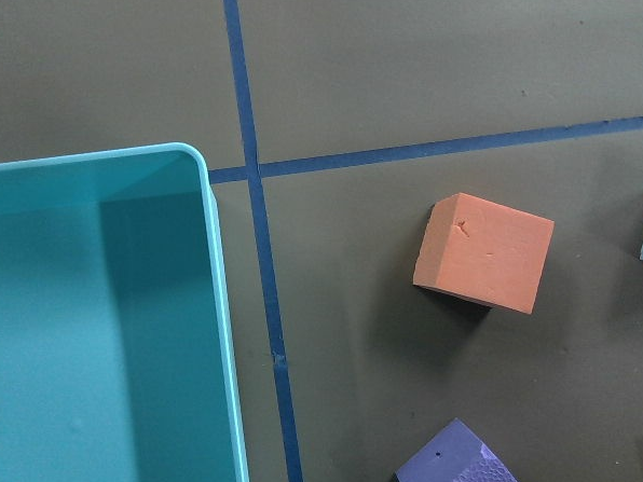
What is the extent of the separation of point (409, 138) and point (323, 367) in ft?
0.583

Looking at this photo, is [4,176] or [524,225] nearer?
[4,176]

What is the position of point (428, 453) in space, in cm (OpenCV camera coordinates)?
(7.5, 14.8, 35.2)

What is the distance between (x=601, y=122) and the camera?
1.249 ft

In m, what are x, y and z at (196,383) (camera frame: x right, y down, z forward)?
(-0.087, 0.100, 0.351)

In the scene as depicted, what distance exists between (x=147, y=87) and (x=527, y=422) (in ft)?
1.201

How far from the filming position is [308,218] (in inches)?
14.24

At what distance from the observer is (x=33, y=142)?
1.142ft

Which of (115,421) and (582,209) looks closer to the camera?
(115,421)

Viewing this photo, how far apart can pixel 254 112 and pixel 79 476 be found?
281 mm

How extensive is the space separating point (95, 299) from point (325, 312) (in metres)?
0.161

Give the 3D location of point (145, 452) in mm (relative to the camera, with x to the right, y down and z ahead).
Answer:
(-122, 147, 347)

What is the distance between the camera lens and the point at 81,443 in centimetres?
34.4

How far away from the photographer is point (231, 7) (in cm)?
36.2

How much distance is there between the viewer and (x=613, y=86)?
382 millimetres

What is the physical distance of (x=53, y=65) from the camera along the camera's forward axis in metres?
0.351

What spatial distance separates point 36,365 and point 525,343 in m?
0.348

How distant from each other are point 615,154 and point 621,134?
0.017 metres

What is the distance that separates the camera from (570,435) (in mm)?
372

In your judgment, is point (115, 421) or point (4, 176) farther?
point (115, 421)

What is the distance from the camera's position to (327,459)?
0.358m

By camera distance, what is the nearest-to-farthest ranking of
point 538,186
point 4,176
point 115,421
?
point 4,176 < point 115,421 < point 538,186

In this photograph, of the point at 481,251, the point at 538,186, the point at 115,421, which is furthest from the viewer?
the point at 538,186
